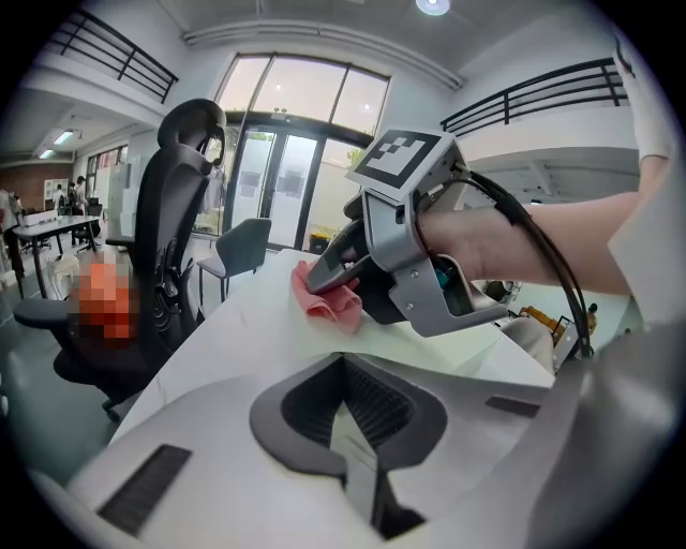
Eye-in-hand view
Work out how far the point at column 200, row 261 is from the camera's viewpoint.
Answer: Approximately 104.1 centimeters
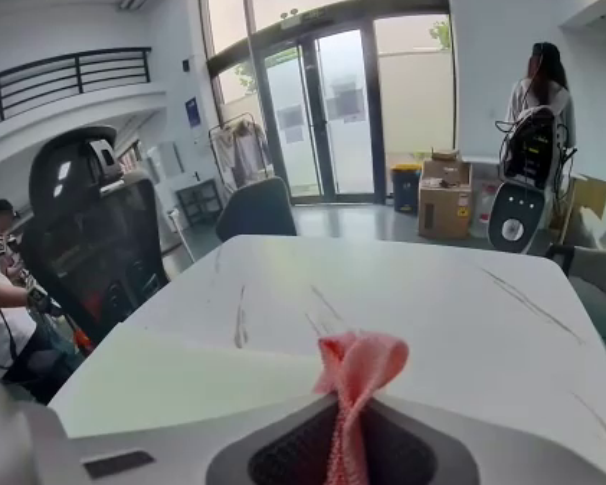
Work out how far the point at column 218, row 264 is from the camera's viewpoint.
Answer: Approximately 46.2 centimeters
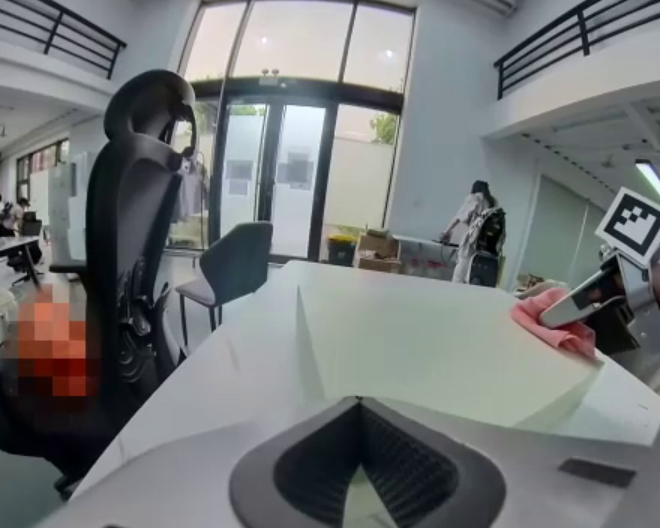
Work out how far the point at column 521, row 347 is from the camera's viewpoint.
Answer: Approximately 28.1 centimeters
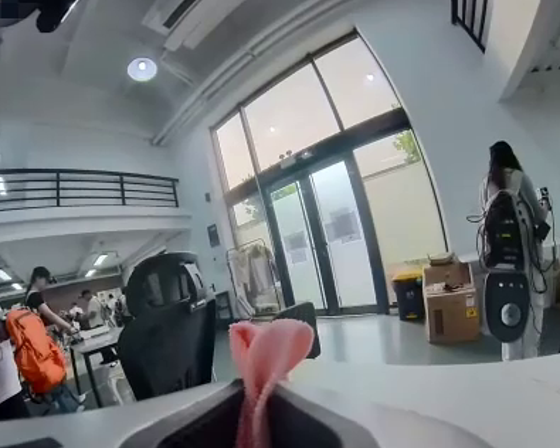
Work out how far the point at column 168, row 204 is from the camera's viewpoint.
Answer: Approximately 469.7 centimeters
